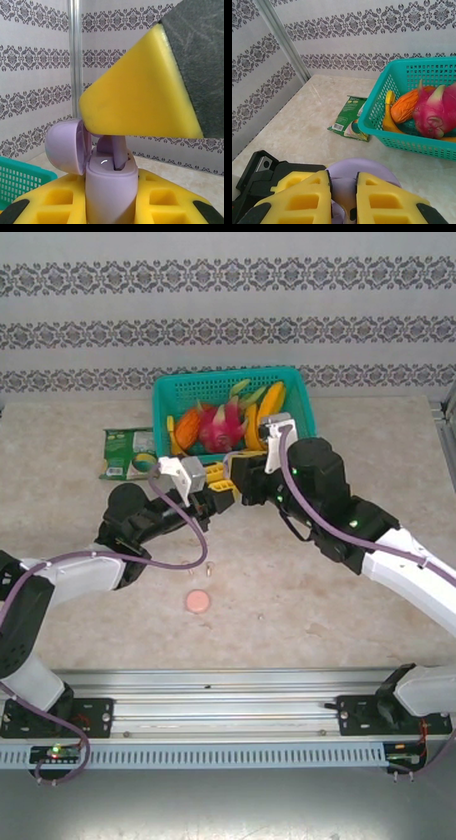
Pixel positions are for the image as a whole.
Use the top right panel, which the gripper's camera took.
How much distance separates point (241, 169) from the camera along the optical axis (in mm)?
578

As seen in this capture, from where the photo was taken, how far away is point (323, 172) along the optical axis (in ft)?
0.291

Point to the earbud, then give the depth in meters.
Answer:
(344, 187), 0.089 meters

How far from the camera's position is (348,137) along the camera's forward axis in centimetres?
51.8

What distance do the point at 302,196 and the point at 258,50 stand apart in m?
0.737

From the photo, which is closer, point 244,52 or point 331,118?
point 331,118

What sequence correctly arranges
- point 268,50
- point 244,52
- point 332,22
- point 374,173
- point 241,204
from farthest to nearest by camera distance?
point 268,50 > point 244,52 > point 332,22 > point 241,204 > point 374,173

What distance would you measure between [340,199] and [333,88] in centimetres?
65.0

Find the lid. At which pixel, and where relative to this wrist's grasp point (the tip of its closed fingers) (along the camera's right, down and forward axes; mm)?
(374, 169), offset (16, -4, 9)

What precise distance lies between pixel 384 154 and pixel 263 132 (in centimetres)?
45.6

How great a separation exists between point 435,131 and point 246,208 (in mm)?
360

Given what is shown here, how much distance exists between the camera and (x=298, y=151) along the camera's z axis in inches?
21.74

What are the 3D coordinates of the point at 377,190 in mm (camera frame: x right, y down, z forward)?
(13, 31, 72)

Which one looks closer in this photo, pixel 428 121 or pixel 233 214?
pixel 233 214

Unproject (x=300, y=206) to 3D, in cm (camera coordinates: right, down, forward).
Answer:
(-1.7, 3.8, 7.2)

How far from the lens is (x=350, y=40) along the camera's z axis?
23.76 inches

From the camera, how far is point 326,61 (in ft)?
2.427

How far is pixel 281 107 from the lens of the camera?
80.8 centimetres

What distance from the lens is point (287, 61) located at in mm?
796
